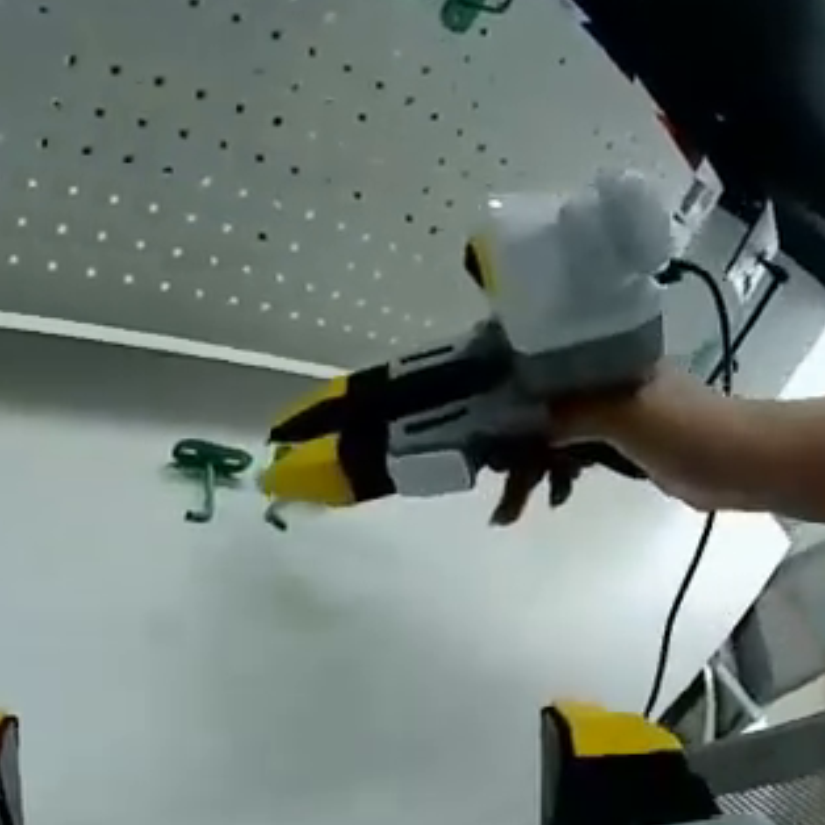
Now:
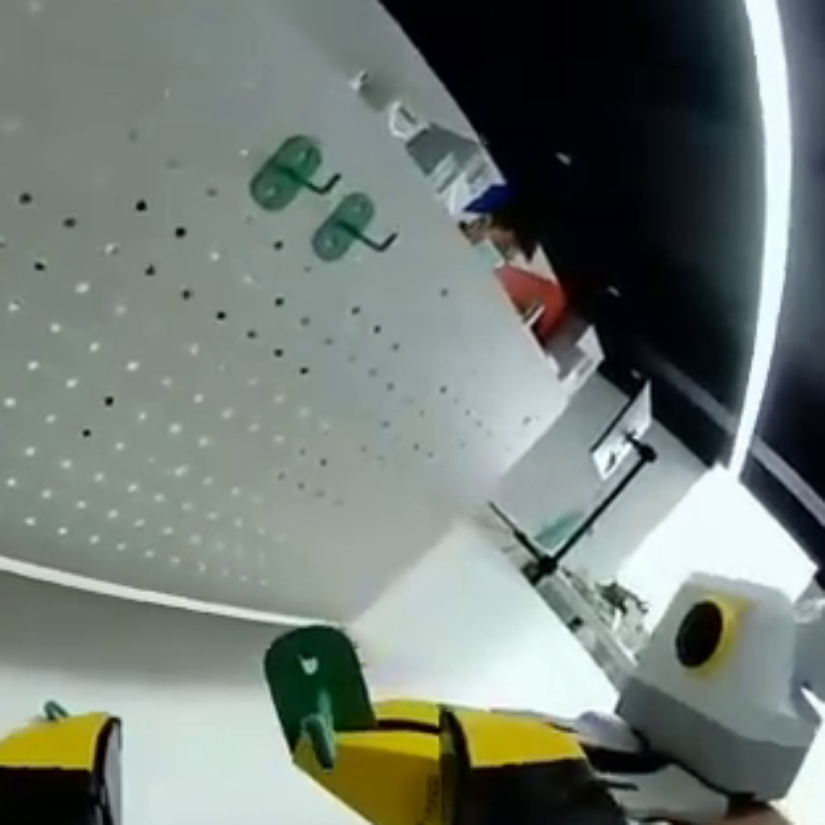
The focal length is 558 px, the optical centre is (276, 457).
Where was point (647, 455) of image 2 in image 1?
[780, 276]
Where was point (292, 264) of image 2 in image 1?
[427, 36]
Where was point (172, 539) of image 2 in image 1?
[362, 309]
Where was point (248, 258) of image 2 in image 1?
[386, 34]
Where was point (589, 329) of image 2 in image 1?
[704, 160]
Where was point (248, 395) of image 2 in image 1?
[412, 156]
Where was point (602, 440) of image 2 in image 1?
[734, 261]
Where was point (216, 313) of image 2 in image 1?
[373, 82]
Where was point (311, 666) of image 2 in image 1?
moved
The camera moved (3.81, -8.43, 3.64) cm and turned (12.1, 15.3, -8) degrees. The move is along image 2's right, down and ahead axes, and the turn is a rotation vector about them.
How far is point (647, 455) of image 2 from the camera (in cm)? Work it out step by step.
Same point in image 1: (780, 276)
Lens distortion: too large to triangulate
Depth by eye ≈ 183.4 cm
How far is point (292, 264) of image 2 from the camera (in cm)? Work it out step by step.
Same point in image 1: (427, 36)
Lens distortion: too large to triangulate
Depth by eye ≈ 30.5 cm
